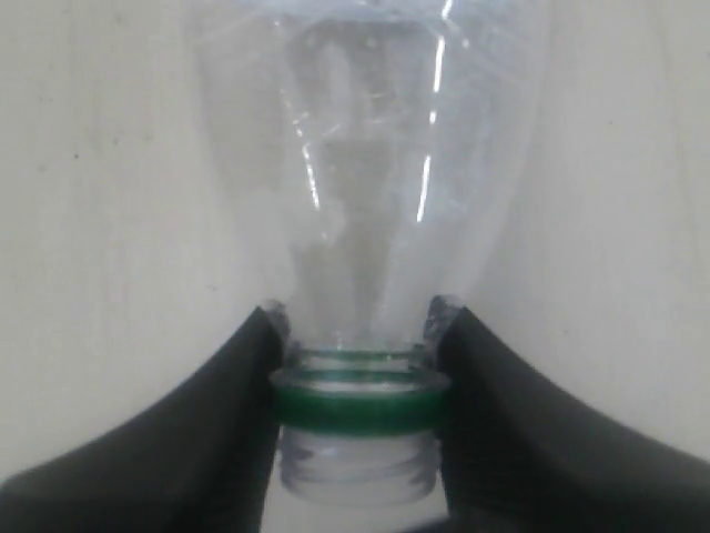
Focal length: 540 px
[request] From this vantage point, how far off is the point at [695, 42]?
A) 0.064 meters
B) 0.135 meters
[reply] B) 0.135 meters
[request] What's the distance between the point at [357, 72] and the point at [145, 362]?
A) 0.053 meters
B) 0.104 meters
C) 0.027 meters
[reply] B) 0.104 meters
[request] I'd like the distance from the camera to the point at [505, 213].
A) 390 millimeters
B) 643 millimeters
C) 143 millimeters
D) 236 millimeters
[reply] C) 143 millimeters
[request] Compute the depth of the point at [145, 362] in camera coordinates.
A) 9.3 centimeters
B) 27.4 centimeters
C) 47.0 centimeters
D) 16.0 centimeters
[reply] D) 16.0 centimeters
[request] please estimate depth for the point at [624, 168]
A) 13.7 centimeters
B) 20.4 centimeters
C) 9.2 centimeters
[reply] A) 13.7 centimeters
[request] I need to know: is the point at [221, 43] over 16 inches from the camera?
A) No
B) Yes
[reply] A) No
